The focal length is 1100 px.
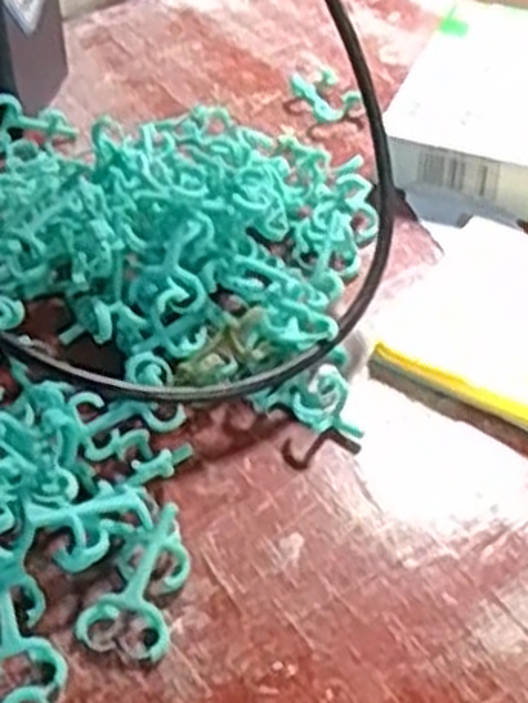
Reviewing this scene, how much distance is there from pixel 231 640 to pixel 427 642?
0.050 meters

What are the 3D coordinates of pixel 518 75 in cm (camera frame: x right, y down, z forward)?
(9.5, -10.3, 40.6)

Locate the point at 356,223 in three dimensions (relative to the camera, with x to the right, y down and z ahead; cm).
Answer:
(3.3, -4.5, 38.6)

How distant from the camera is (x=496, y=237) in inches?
15.12

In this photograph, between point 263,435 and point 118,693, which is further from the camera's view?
point 263,435

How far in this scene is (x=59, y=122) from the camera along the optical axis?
0.416 m

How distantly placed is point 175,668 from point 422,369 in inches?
4.60

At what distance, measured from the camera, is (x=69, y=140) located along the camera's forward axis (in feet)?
1.389

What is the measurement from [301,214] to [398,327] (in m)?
0.051

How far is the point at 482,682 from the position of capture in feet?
0.909

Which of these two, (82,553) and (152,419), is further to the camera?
(152,419)

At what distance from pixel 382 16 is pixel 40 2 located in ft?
0.537

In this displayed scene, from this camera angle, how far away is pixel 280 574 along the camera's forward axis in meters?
0.297

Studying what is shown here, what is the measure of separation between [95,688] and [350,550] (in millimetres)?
75

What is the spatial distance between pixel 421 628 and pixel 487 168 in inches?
6.63

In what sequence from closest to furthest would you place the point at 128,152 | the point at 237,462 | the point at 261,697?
the point at 261,697 → the point at 237,462 → the point at 128,152

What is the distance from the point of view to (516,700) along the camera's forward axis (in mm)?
274

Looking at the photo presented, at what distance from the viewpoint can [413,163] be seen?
394 mm

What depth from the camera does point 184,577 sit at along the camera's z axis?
0.295 m

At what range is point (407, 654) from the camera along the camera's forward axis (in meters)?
0.282

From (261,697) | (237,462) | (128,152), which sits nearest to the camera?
(261,697)

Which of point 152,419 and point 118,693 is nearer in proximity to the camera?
point 118,693

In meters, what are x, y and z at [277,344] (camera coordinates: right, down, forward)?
(0.004, -0.002, 0.338)
